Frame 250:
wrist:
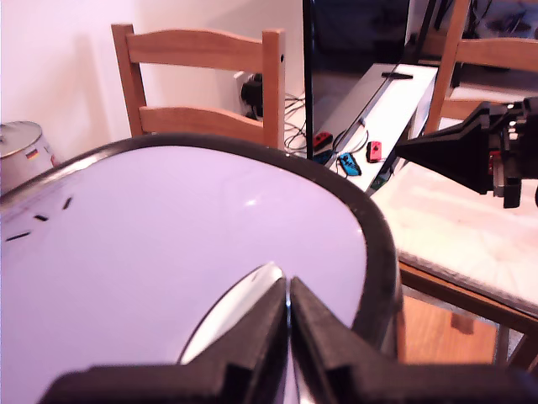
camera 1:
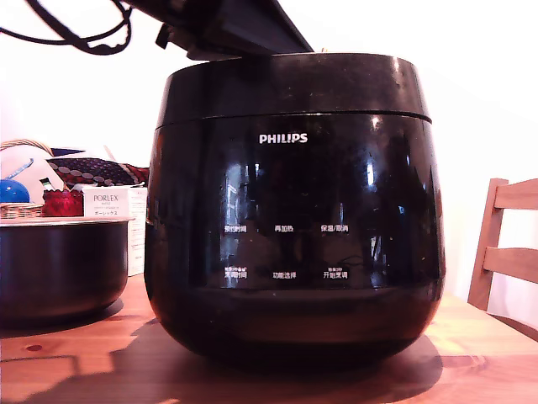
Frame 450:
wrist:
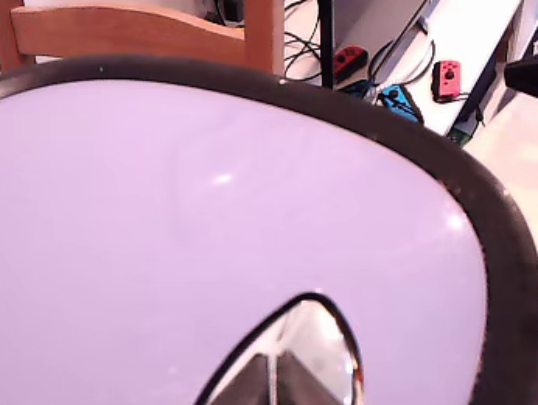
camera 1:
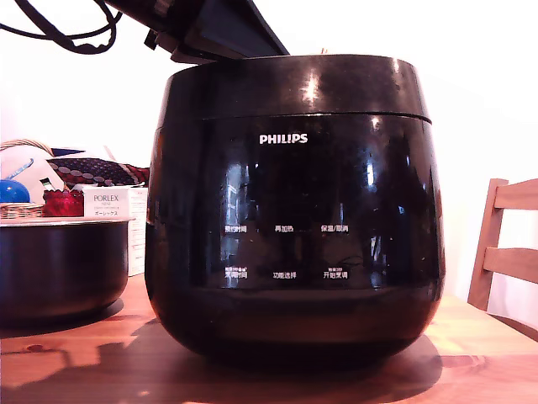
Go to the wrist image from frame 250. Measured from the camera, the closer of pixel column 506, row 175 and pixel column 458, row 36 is pixel column 506, row 175.
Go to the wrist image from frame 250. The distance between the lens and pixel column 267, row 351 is 8.8 cm.
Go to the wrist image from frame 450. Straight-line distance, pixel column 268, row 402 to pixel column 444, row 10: 95.1 cm.
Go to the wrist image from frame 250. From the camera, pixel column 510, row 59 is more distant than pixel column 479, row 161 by 36.1 cm.
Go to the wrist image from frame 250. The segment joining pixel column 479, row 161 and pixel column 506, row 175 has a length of 2.5 cm.
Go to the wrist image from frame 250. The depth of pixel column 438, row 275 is 56.7 cm.
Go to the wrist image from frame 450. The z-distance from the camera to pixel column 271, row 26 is 55.0 cm.
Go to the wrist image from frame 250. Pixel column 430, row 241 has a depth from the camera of 60.3 cm.
